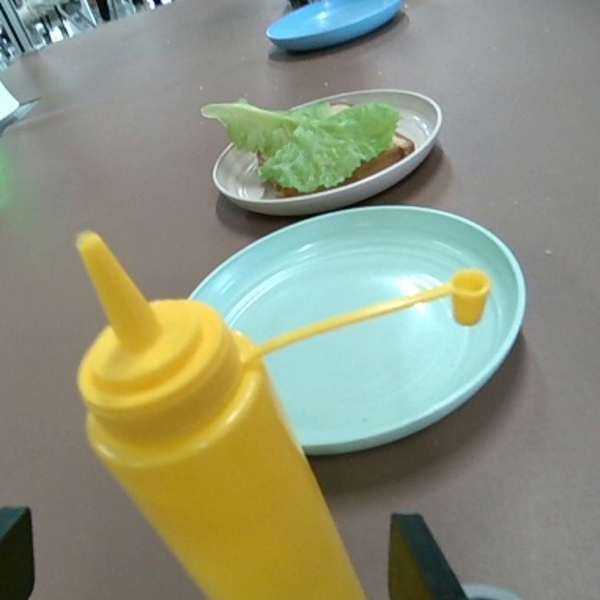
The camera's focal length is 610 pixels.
Gripper yanks the lettuce at pixel (311, 147) sideways, camera view: which way does it go, left or right? -> left
Splitting the picture with one vertical line so the lettuce at pixel (311, 147) and the yellow squeeze bottle at pixel (188, 427) land on different sides, which side gets the lettuce at pixel (311, 147): left or right? -> right
In pixel coordinates with the origin at the top-left and y increasing downward, which has the larger y value: the lettuce at pixel (311, 147) or the yellow squeeze bottle at pixel (188, 427)? -> the yellow squeeze bottle
If the yellow squeeze bottle at pixel (188, 427) were pushed directly away from the centre of the photo, which way would it move in the image, right or left? -> left
